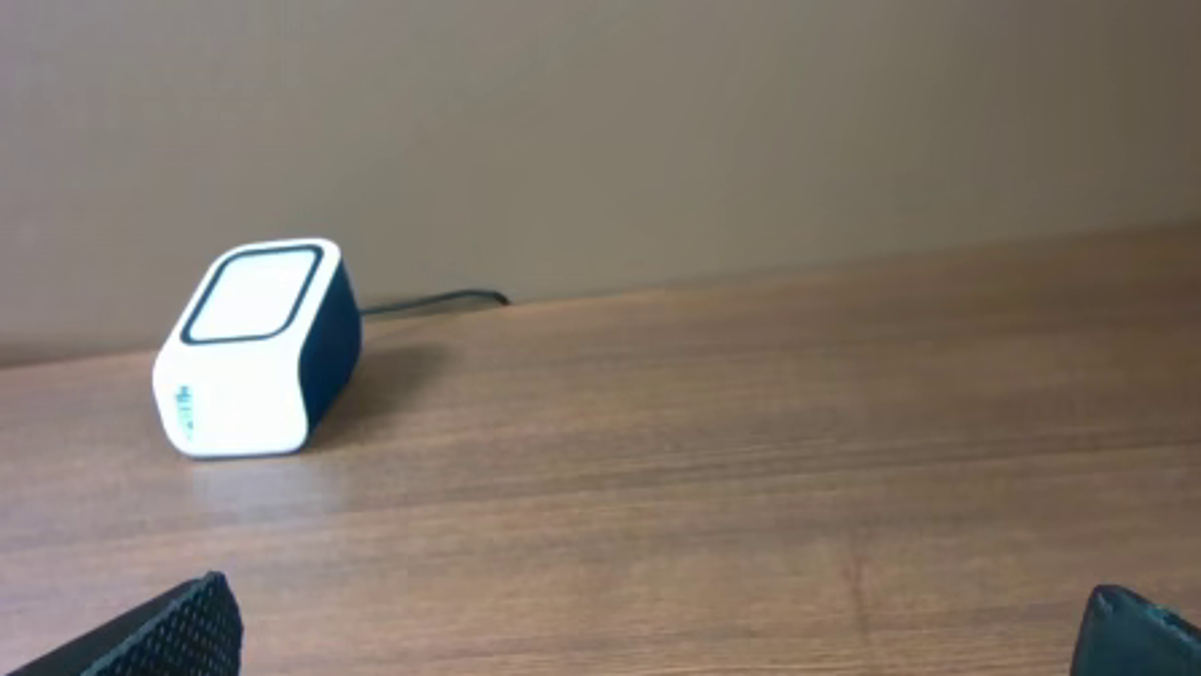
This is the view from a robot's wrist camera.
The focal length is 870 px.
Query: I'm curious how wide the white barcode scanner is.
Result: 113 millimeters
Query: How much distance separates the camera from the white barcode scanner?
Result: 481 millimeters
